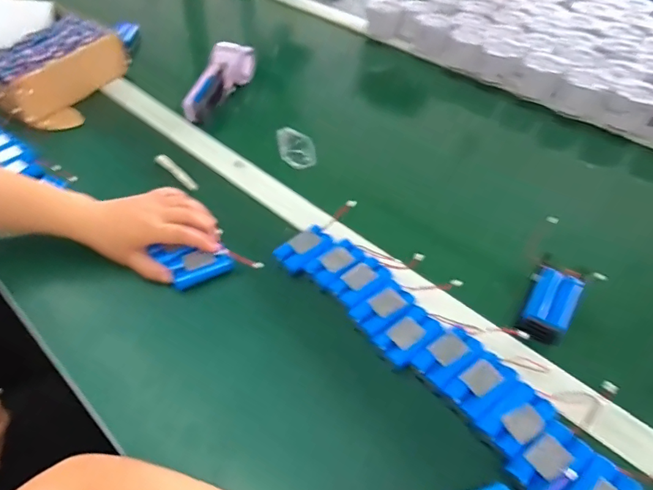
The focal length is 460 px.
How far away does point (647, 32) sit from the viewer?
82.5 centimetres

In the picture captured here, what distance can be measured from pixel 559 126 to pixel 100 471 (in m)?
0.785

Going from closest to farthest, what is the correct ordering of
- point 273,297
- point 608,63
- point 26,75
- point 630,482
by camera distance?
point 630,482 → point 273,297 → point 26,75 → point 608,63

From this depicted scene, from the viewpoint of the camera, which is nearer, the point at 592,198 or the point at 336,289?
the point at 336,289

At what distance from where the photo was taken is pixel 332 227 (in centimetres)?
53.0

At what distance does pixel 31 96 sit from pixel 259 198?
0.363 metres

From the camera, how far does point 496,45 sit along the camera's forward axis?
0.780m

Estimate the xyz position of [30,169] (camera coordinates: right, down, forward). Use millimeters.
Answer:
(-396, -102, 558)

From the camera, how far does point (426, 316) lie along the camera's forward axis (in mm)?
464

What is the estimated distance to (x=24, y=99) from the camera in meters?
0.602

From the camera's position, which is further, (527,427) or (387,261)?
(387,261)

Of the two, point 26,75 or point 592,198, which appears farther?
point 592,198

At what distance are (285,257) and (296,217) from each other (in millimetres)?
157

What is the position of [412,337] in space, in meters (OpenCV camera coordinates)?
(0.077, 0.088, 0.448)

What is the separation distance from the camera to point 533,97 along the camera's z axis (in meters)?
0.750

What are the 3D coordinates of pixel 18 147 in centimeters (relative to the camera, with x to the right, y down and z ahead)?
(-43.7, -13.9, 58.9)

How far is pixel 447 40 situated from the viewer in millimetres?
804

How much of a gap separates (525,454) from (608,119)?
1.719 ft

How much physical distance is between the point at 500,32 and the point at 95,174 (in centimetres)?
68.5

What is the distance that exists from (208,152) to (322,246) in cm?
22.9

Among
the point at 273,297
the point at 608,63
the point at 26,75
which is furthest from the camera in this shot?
the point at 608,63

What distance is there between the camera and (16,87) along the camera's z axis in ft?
1.975

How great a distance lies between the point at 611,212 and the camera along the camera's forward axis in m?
0.801
